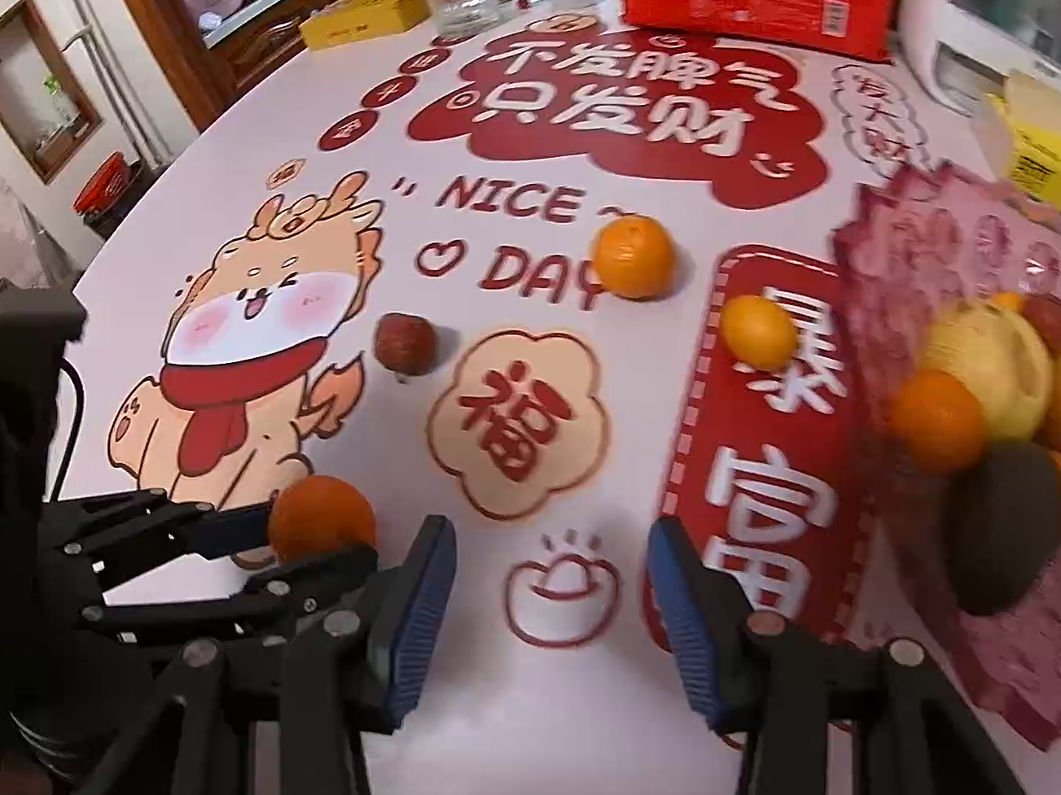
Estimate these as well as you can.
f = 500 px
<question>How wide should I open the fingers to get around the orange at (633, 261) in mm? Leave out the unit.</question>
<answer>38</answer>
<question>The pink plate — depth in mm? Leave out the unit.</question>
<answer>185</answer>
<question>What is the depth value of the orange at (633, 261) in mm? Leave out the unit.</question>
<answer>216</answer>
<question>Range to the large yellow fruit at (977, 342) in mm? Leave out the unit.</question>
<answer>137</answer>
